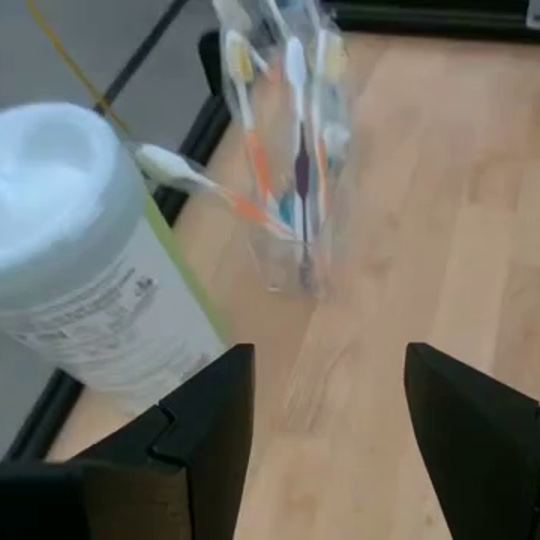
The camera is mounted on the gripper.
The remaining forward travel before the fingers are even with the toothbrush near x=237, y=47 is 0.249 m.
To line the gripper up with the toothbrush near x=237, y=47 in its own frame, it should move 0.040 m to the left and 0.087 m up.
